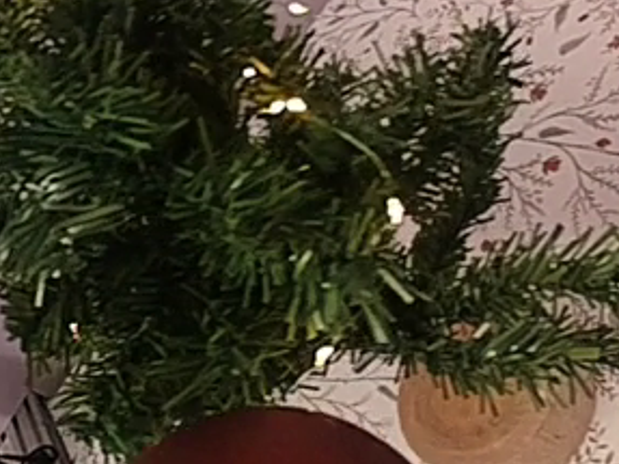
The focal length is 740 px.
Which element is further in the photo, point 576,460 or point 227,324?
point 576,460

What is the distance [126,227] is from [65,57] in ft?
0.181

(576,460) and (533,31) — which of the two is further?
(533,31)

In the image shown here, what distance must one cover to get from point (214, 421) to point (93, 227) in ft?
0.436

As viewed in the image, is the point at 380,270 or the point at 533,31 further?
the point at 533,31

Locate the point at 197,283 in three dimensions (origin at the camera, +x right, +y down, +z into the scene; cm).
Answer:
(-3.5, 1.6, 22.9)

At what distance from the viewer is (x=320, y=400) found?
1.807ft

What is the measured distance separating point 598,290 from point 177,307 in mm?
146

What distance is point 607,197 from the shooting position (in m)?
0.460

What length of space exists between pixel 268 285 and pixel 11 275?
78 mm

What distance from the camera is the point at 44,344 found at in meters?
0.232

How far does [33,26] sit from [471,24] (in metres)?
0.520

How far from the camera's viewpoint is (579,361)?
0.858 ft

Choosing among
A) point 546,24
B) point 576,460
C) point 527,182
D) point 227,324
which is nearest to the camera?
point 227,324

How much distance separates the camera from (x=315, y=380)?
22.17 inches

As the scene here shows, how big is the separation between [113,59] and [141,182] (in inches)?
1.50

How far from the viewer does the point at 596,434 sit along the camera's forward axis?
0.387 meters

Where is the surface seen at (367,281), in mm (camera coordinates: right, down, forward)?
(16, 14, 203)

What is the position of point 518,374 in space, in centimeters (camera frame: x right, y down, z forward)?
(8.1, 5.5, 27.3)

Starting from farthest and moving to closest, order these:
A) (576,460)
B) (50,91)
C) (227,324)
1. (576,460)
2. (227,324)
3. (50,91)

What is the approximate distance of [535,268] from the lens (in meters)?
0.265

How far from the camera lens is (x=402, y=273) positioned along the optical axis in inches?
8.05

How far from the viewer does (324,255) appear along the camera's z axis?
20.7cm
